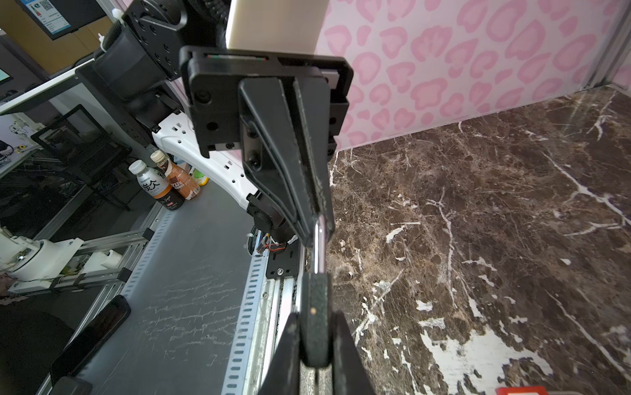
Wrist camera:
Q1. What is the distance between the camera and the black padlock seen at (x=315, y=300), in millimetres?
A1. It's 82 millimetres away.

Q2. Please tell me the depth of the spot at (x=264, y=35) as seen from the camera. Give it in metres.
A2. It's about 0.120 metres away.

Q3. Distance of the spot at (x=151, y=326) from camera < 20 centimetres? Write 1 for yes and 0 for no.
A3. 0

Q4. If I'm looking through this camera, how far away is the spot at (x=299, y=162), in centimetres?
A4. Depth: 10.6 centimetres.

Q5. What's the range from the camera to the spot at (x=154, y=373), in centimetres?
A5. It's about 41.5 centimetres away.

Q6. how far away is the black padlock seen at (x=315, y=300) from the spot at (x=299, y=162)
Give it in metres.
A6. I get 0.058 metres.

